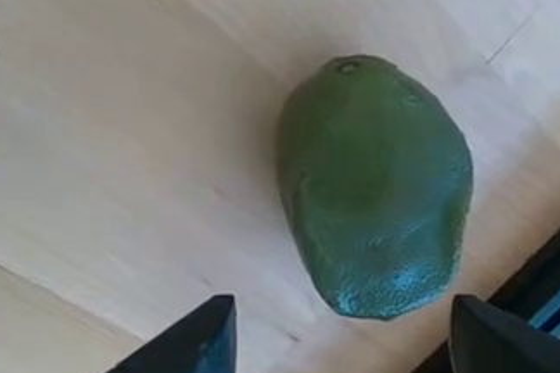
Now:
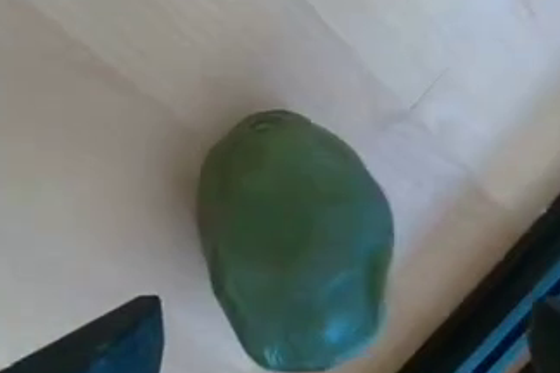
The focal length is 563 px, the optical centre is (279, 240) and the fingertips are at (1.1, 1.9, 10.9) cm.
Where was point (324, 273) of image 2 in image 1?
[400, 220]
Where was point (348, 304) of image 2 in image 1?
[422, 252]
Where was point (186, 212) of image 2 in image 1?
[262, 159]
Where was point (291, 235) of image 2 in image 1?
[371, 180]
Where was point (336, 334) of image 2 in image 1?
[407, 282]
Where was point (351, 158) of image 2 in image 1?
[434, 104]
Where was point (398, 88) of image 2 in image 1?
[479, 39]
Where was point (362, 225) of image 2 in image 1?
[441, 172]
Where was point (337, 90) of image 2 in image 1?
[417, 39]
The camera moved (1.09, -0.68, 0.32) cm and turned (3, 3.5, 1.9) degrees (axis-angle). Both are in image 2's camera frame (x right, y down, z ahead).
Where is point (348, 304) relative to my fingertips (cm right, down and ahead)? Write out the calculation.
In image 1: (422, 252)
Lens distortion: small
Without the rotation = (422, 252) rotated by (-3, -3.5, -1.9) degrees = (387, 277)
Shift in x = 387 - 348 = 39 px
Pixels from centre = 387 - 279 = 108 px
Depth = (focal length * move right - pixels from centre * move ahead) / shift = (563 * 1.09 - 108 * 0.32) / 39 = (613.67 - 34.56) / 39 = 579.11 / 39 = 14.8 cm
Right of the camera = (x - centre x) * depth / focal length = (348 - 279) * 14.8 / 563 = 1.8 cm
Down from the camera = (y - centre y) * depth / focal length = (304 - 240) * 14.8 / 563 = 1.7 cm
From the fingertips = (right, down, depth) - fingertips = (1.8, 1.7, 14.8) - (1.1, 1.9, 10.9) = (0.7, -0.2, 3.9) cm
Between the fingers? no
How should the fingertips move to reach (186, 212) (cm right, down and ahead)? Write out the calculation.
In image 1: (262, 159)
Lens distortion: small
Without the rotation = (262, 159) rotated by (-3, -3.5, -1.9) degrees = (225, 190)
Shift in x = 225 - 186 = 39 px
Pixels from centre = 225 - 279 = -54 px
Depth = (focal length * move right - pixels from centre * move ahead) / shift = (563 * 1.09 - (-54) * 0.32) / 39 = (613.67 - (-17.28)) / 39 = 630.95 / 39 = 16.2 cm
Right of the camera = (x - centre x) * depth / focal length = (186 - 279) * 16.2 / 563 = -2.7 cm
Down from the camera = (y - centre y) * depth / focal length = (212 - 240) * 16.2 / 563 = -0.8 cm
From the fingertips = (right, down, depth) - fingertips = (-2.7, -0.8, 16.2) - (1.1, 1.9, 10.9) = (-3.8, -2.7, 5.3) cm
Between the fingers? no
